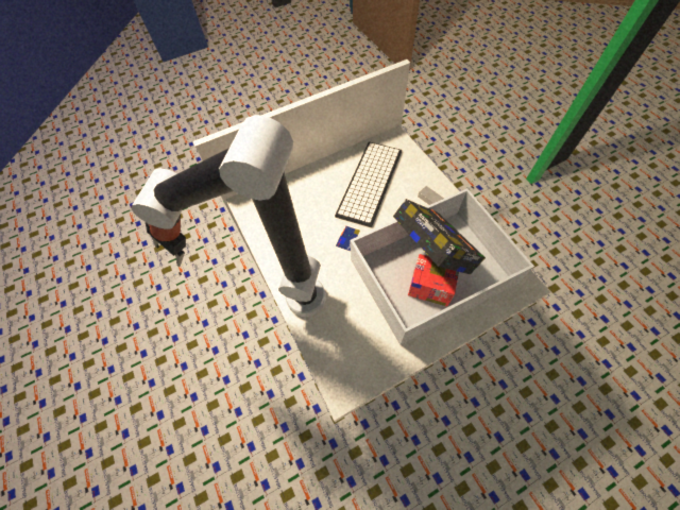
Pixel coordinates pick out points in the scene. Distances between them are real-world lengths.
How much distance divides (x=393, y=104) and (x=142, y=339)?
1.650 meters

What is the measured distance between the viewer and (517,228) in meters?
2.114

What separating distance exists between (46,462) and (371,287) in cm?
172.0

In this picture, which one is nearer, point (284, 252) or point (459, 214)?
point (284, 252)

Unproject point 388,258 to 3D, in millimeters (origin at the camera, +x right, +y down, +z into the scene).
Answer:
(151, 12, 1135)

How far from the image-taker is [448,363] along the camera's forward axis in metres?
1.759

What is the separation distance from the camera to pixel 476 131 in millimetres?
2507

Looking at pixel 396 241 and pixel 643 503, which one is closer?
pixel 396 241

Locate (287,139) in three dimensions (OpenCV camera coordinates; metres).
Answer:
(-0.083, -0.182, 0.577)

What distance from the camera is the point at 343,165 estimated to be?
1.334m

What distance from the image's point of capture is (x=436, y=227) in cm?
91.3

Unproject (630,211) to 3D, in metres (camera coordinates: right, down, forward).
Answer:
(1.707, -0.253, 2.143)

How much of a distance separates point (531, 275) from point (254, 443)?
1.341 metres

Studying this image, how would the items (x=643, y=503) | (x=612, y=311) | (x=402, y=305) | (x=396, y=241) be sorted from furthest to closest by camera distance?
(x=612, y=311) > (x=643, y=503) > (x=396, y=241) > (x=402, y=305)

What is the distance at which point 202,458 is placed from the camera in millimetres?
1602

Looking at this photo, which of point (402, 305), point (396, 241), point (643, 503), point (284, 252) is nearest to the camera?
point (284, 252)

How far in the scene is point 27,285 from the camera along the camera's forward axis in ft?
6.734

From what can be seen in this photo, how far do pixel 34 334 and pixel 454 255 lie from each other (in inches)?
85.80

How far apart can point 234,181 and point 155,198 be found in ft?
0.912

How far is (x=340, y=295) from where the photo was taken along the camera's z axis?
1084mm

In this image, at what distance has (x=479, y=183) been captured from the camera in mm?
2287

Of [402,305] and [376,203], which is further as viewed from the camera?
[376,203]

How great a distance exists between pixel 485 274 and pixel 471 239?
0.126 metres
